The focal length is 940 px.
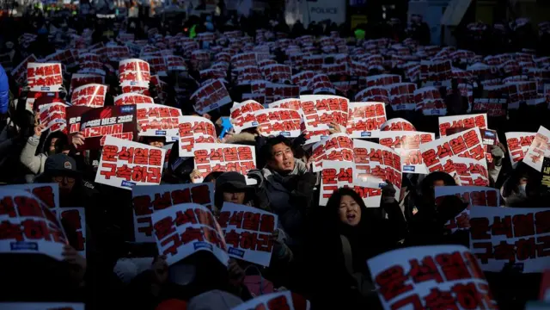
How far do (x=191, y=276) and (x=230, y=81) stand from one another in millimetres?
15005

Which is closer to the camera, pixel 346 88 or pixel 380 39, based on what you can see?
pixel 346 88

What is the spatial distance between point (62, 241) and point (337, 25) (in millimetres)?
43183

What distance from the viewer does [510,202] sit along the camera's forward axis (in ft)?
24.5

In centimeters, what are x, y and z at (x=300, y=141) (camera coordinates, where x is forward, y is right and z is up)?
(952, 26, 13)

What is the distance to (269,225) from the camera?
6.52 m

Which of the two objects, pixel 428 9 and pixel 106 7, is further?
pixel 106 7

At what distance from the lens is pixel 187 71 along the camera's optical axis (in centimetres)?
2145

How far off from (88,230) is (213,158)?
8.68 ft

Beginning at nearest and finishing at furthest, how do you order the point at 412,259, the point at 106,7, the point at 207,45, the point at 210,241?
1. the point at 412,259
2. the point at 210,241
3. the point at 207,45
4. the point at 106,7

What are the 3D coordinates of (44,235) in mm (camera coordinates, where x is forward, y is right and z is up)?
(4902, -1205, -420)

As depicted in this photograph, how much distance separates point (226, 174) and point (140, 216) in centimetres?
76

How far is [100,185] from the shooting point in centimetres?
857

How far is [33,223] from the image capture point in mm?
4898

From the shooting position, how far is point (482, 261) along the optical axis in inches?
250

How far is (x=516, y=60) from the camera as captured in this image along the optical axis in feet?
80.1

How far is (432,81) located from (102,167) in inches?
485

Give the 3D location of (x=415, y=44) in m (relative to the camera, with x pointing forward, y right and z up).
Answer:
(34.62, 5.18, 4.07)

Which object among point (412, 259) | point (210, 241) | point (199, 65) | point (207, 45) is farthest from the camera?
point (207, 45)

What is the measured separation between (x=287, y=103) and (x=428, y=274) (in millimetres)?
7721

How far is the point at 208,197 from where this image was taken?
6773 millimetres

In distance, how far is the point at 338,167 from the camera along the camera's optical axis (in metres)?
7.99

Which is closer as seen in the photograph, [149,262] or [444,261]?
[444,261]
